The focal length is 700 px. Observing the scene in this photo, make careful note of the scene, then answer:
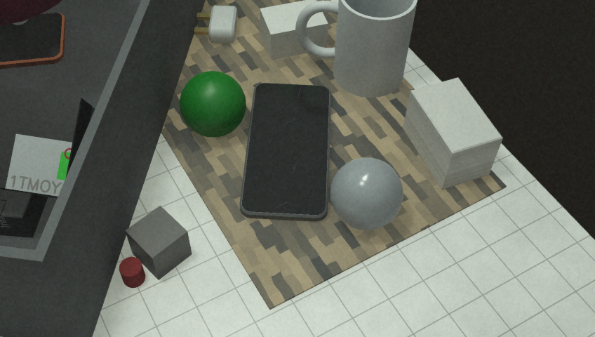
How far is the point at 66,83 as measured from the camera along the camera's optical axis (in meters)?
0.65

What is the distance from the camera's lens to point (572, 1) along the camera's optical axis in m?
0.90

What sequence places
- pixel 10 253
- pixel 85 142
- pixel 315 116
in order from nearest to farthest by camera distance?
pixel 10 253 < pixel 85 142 < pixel 315 116

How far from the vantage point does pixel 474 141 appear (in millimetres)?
553

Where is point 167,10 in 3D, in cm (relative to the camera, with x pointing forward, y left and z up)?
(59.4, 11.0, 13.4)

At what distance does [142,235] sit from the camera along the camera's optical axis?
20.34 inches

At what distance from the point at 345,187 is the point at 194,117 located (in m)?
0.14

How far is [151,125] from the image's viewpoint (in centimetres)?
58.6

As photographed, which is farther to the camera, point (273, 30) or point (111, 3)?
point (111, 3)

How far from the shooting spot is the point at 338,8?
60.5 centimetres

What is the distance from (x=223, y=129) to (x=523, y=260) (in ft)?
0.86

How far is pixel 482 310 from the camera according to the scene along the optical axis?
520mm

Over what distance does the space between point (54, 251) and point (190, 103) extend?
201mm

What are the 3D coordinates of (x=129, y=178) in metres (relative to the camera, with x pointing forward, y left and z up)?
(0.544, 0.130, -0.008)

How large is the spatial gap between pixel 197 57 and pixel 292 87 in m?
0.10

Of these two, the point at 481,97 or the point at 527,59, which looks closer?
the point at 527,59

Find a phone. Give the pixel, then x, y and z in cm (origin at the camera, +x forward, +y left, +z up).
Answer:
(288, 153), at (59.6, 0.8, 1.3)

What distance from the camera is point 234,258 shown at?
1.785 feet

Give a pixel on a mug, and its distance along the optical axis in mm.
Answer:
[364, 43], 599 mm
